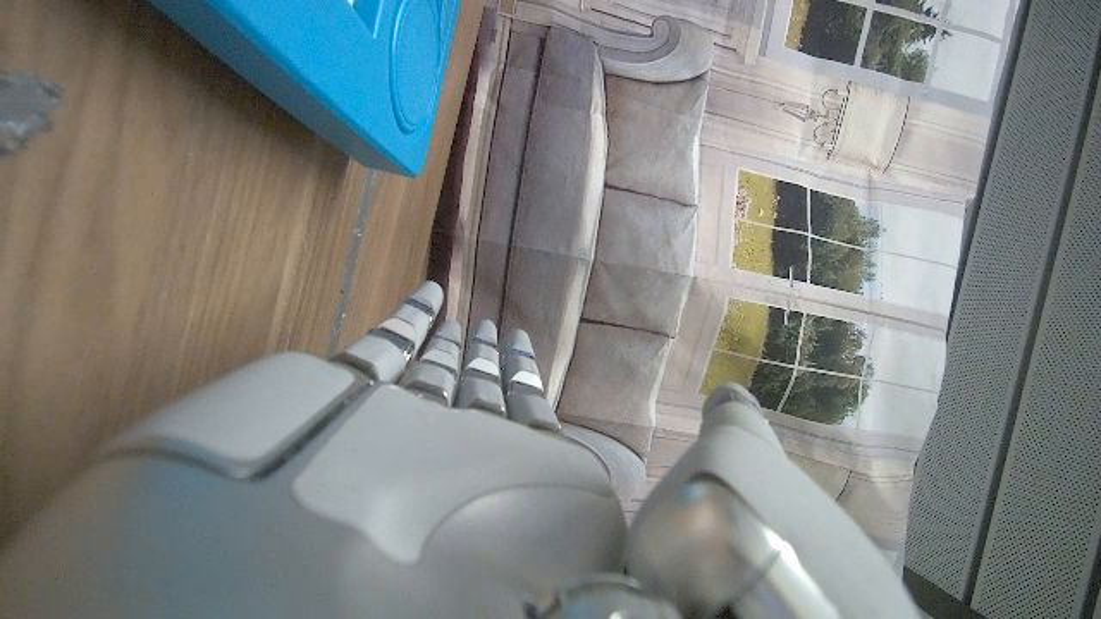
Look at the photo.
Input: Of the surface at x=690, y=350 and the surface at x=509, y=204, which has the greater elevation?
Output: surface at x=690, y=350
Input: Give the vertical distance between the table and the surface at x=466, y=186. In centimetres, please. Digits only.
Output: 3.5
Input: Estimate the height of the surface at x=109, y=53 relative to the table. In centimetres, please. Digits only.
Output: 0.0
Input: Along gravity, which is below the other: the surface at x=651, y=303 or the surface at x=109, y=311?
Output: surface at x=109, y=311
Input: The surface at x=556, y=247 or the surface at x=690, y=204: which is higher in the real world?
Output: surface at x=690, y=204
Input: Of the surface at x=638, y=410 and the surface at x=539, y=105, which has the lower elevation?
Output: surface at x=539, y=105
